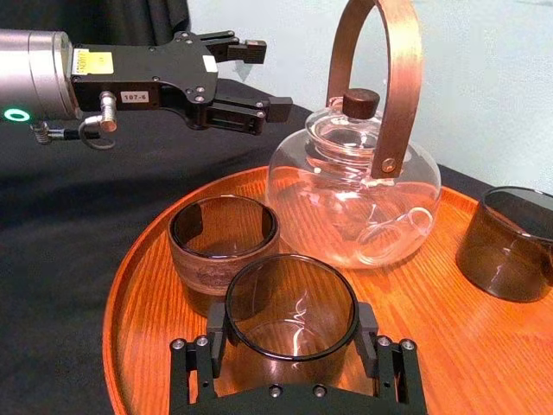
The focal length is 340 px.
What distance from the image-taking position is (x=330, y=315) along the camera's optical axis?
188 mm

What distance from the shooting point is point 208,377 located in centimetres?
14.1

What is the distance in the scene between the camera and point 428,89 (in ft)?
1.390

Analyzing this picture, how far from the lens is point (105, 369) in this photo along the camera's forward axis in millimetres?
182

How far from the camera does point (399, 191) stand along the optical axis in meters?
0.236

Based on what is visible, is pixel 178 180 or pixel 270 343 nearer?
pixel 270 343

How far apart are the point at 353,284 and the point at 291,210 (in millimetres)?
72

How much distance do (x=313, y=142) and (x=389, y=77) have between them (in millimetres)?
82

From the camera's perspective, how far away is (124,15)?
80.6 centimetres

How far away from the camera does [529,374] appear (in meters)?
0.197

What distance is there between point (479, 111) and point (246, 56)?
0.272 meters

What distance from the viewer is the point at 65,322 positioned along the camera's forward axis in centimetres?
22.8

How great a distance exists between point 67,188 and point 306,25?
0.427 metres

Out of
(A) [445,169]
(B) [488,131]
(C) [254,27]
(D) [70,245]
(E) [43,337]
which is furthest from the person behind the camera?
(C) [254,27]

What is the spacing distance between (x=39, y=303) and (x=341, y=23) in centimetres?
30.6

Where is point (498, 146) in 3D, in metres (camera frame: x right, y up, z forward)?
(0.249, 0.075, 0.381)

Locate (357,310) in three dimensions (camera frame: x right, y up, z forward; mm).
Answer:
(39, -48, 168)

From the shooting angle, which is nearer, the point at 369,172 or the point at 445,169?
the point at 369,172

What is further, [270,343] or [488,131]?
[488,131]

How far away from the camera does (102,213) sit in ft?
1.093

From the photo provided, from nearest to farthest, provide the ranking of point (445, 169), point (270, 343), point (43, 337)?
point (270, 343) < point (43, 337) < point (445, 169)

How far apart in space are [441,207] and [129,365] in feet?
0.997

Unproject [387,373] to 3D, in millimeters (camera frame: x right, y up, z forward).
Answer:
(46, -68, 143)
